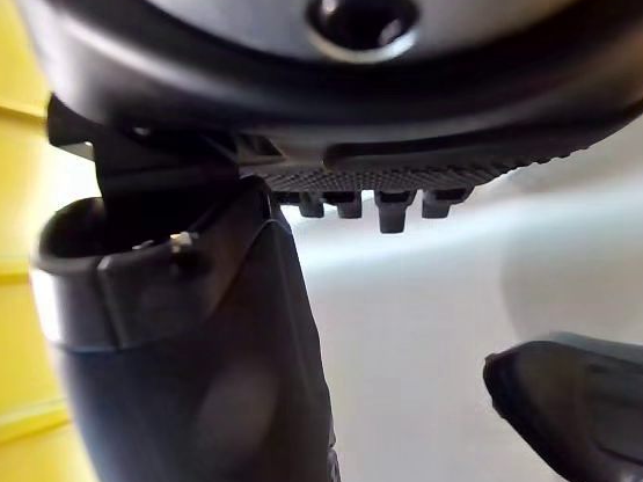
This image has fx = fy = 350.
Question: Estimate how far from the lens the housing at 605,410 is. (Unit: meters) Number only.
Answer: 0.174

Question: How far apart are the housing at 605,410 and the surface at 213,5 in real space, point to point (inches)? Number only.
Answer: 9.4

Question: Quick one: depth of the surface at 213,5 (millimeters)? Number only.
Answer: 45

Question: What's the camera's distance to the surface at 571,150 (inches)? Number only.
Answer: 2.5

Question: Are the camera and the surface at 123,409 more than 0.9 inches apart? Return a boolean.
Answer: True

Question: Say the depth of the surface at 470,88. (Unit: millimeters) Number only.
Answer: 52

